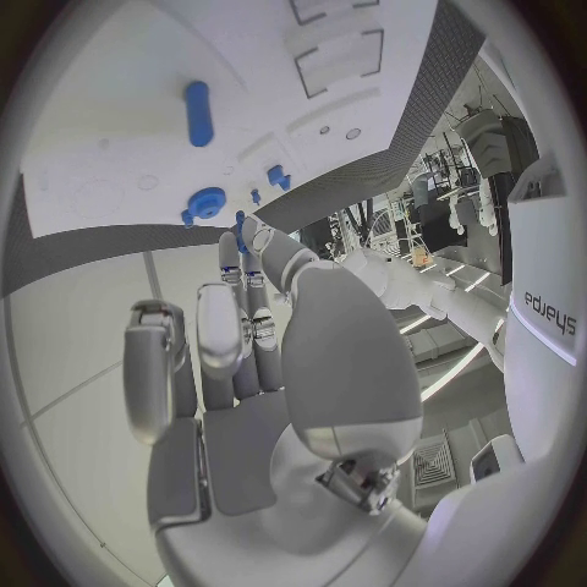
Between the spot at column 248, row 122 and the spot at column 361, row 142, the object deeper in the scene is the spot at column 361, row 142.
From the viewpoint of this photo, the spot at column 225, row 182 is 21cm away.
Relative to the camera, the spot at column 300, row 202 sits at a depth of 42cm.
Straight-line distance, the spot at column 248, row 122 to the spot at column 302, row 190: 24cm.
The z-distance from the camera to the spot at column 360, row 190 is 44cm.
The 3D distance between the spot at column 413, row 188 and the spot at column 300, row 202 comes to 181cm.
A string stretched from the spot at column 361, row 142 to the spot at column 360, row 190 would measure 27cm.
